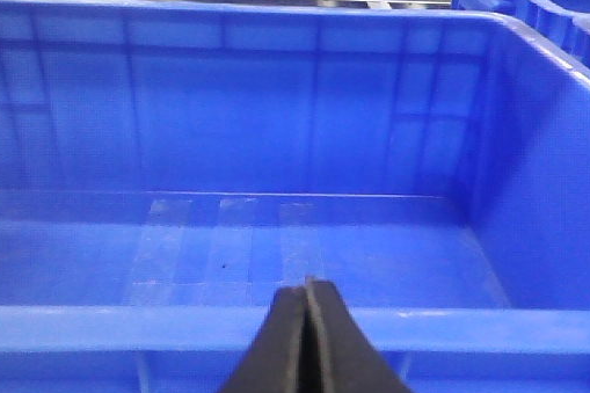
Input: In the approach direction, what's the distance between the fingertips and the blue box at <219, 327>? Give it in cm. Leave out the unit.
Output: 2.3
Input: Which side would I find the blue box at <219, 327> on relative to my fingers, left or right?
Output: left
